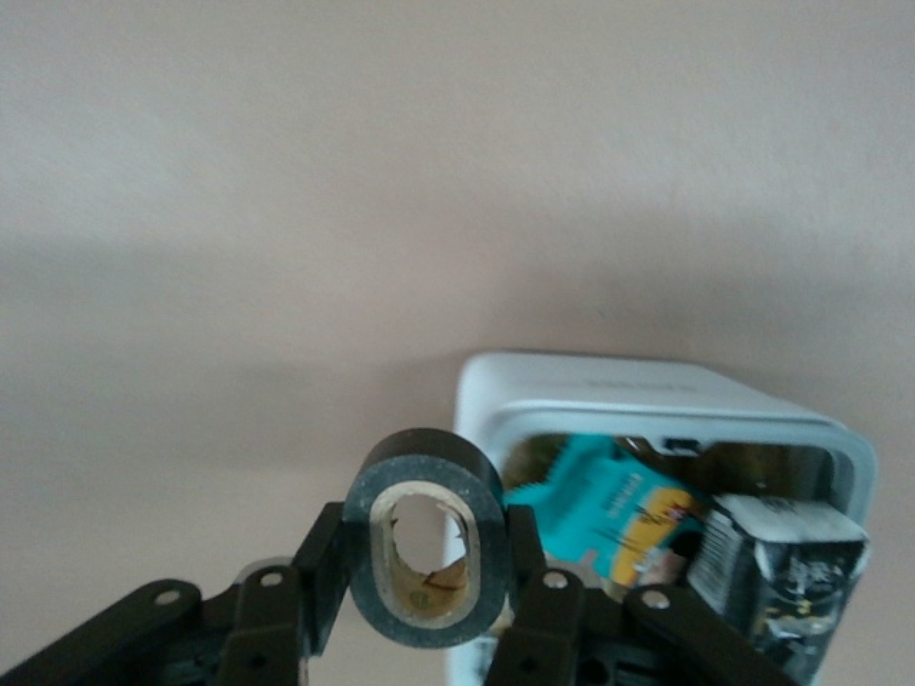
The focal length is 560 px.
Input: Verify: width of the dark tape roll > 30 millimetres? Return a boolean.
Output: true
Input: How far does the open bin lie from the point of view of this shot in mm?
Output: 205
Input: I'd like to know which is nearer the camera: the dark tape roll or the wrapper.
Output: dark tape roll
